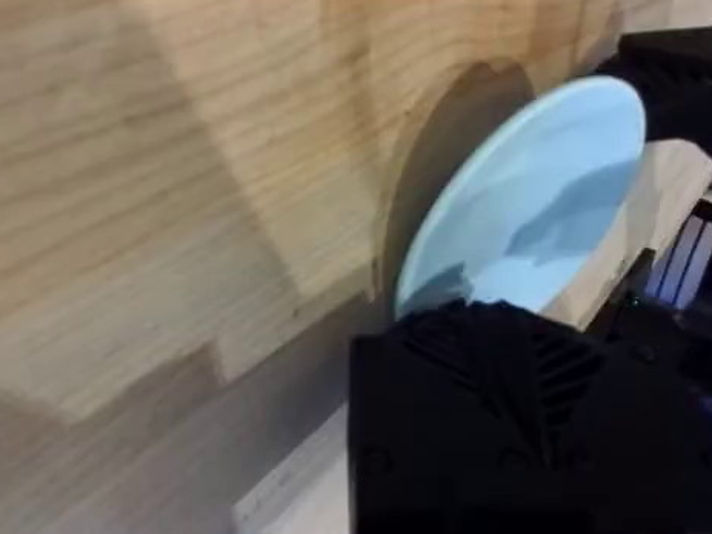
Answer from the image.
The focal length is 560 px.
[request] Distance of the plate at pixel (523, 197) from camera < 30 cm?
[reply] Yes
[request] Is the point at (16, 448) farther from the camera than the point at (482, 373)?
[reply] No
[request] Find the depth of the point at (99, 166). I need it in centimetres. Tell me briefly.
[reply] Looks like 9.0 cm.
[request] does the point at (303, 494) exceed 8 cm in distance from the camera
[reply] Yes
